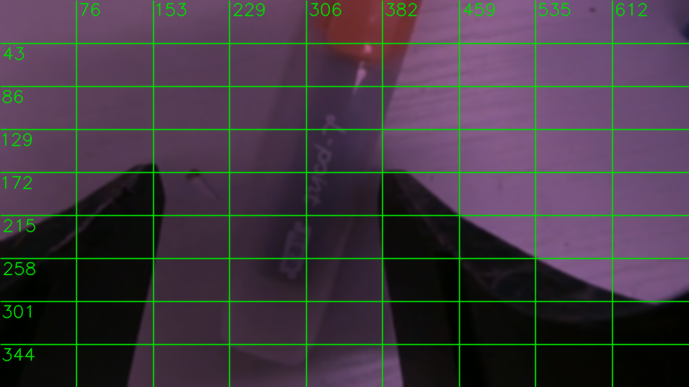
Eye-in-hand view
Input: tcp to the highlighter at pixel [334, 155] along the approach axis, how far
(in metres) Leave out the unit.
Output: 0.006
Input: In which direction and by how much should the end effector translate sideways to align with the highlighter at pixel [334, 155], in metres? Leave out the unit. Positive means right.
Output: 0.016
